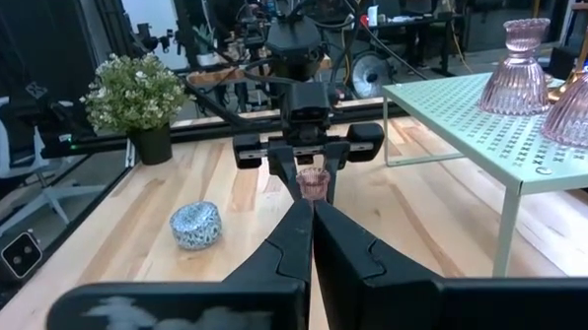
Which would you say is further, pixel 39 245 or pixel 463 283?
pixel 39 245

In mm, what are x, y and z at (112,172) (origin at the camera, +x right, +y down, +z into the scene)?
(-385, 17, 669)

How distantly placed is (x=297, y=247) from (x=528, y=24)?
1.270 feet

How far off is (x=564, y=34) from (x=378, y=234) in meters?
4.703

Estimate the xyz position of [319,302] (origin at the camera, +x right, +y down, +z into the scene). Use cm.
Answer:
(2.5, 13.8, 32.3)

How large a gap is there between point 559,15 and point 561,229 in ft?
15.259

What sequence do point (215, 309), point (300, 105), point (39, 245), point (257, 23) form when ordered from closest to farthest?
1. point (215, 309)
2. point (300, 105)
3. point (39, 245)
4. point (257, 23)

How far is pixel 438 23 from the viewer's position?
4.314m

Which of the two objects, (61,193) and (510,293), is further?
(61,193)

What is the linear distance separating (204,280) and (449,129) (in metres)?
0.312

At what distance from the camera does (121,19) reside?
65.2cm

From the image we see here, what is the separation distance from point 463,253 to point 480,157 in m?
0.140

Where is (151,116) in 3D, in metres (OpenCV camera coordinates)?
(-0.267, -0.090, 0.591)

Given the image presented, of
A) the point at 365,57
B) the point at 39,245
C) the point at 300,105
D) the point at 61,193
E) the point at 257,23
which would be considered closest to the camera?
the point at 300,105

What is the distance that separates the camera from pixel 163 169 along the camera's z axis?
2.134 ft

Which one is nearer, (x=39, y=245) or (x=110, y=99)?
(x=39, y=245)

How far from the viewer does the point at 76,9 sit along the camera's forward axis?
663 millimetres

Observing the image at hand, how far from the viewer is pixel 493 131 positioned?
31.5 centimetres

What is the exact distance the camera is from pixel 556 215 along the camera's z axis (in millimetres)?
401

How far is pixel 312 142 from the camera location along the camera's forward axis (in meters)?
0.400

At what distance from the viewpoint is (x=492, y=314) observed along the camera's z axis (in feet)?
0.117

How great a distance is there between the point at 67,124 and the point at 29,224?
1.776 metres

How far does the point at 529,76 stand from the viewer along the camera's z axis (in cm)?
33.9
